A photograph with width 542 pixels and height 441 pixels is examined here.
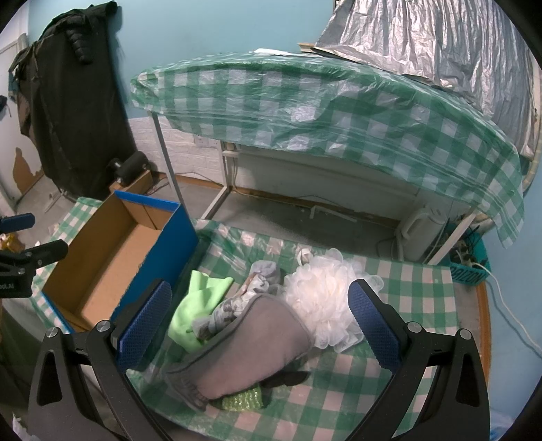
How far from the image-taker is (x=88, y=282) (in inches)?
13.36

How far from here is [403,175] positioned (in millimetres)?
346

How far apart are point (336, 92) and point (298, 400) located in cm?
49.5

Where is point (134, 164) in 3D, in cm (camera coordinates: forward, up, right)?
(100.2, 32.2, -76.8)

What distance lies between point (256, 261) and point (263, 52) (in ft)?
1.54

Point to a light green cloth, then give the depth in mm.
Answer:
[199,302], 325 mm

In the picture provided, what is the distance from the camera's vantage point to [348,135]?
339 millimetres

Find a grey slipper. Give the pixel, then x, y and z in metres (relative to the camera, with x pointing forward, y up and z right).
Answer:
(254,350), at (0.238, -0.166, -0.019)

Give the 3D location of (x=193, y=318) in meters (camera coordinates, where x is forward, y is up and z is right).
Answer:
(0.312, -0.163, -0.126)

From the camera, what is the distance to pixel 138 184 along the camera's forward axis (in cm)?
104.2

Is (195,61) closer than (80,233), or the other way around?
(80,233)

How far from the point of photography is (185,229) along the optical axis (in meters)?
0.37

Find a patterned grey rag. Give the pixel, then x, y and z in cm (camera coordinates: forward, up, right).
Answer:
(241,302), at (29.7, -12.0, -4.2)

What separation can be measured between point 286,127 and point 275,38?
0.48 meters

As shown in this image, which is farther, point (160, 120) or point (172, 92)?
point (160, 120)

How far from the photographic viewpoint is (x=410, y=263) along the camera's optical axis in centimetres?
38.9

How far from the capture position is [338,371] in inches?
10.86

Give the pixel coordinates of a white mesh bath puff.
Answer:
(324, 294)

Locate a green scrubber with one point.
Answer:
(244,398)

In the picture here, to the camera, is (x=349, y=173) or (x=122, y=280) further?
(x=349, y=173)

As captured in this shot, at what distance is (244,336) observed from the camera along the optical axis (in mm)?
255

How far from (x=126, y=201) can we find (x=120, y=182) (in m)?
0.77
